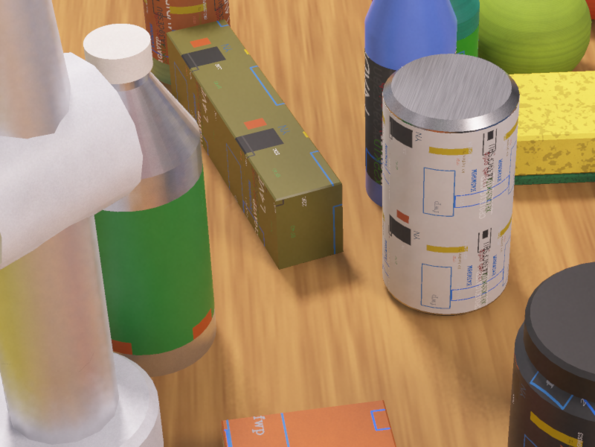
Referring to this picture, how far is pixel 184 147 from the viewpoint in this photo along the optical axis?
0.734m

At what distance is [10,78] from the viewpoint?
60.3 centimetres

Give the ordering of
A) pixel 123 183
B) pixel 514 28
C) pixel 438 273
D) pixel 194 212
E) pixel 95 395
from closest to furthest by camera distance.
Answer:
pixel 123 183, pixel 95 395, pixel 194 212, pixel 438 273, pixel 514 28

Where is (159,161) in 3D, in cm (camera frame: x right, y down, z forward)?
(-6.2, -2.8, 72.5)

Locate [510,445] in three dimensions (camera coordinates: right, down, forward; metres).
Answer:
(0.091, 0.094, 0.684)

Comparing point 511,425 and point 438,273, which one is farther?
point 438,273

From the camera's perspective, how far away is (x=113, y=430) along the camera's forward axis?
0.720m

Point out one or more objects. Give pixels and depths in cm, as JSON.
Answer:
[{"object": "box", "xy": [257, 145], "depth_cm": 86.9}]

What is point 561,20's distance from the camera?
0.947 meters

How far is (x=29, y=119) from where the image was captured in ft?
2.015

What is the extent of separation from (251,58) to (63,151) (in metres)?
0.328

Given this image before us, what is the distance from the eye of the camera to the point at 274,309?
834 millimetres

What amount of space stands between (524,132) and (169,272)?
0.794ft

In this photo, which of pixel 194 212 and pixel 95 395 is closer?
pixel 95 395

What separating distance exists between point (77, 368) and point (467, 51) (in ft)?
1.118

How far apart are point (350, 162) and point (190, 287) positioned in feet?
0.628

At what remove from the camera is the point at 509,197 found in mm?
797

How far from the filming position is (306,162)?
0.855 m
